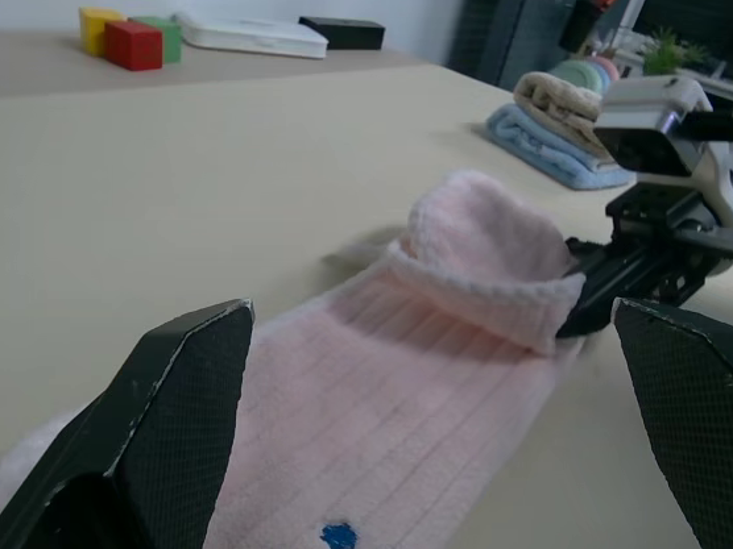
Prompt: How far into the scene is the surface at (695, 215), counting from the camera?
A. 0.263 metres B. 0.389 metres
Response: A

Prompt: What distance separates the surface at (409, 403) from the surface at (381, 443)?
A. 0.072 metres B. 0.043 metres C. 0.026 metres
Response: C

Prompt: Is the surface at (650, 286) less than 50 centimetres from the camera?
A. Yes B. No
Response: A

